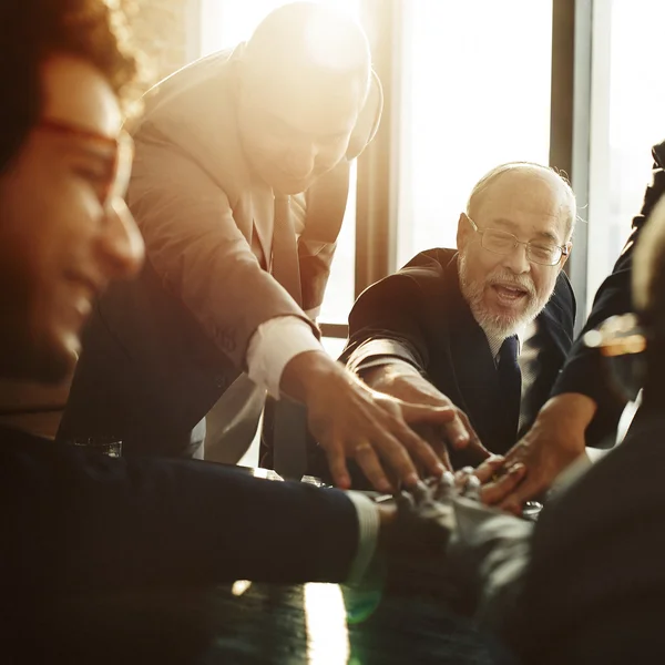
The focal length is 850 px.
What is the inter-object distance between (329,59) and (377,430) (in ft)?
1.56

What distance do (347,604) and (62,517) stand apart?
0.20m

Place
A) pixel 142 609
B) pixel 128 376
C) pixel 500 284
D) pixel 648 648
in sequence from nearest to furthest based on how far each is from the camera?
1. pixel 648 648
2. pixel 142 609
3. pixel 128 376
4. pixel 500 284

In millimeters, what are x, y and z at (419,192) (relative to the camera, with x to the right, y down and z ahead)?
(223, -360, 2182)

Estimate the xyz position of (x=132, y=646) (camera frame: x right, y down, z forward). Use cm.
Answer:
(-12, 18, 49)

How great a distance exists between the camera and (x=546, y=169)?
1293 mm

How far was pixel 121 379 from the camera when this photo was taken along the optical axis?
3.40 ft

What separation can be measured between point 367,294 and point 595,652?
87cm

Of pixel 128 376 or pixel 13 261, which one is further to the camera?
pixel 128 376

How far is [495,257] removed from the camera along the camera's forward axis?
1.25m

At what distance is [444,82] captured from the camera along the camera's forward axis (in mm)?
2117

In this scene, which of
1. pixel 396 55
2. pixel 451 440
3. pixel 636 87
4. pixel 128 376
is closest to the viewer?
pixel 451 440

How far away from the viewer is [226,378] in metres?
1.09

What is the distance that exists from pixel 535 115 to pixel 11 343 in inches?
57.2

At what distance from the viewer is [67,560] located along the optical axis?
0.57 meters

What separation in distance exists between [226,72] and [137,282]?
0.28m

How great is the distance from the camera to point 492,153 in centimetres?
195

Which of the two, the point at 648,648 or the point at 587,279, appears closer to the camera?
the point at 648,648

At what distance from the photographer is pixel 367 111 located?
1.22 meters

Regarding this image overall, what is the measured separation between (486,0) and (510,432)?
1213mm

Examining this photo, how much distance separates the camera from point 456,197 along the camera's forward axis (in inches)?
79.1

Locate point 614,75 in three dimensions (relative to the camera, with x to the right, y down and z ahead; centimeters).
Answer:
(55, -50, 165)

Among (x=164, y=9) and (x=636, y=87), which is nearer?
(x=636, y=87)
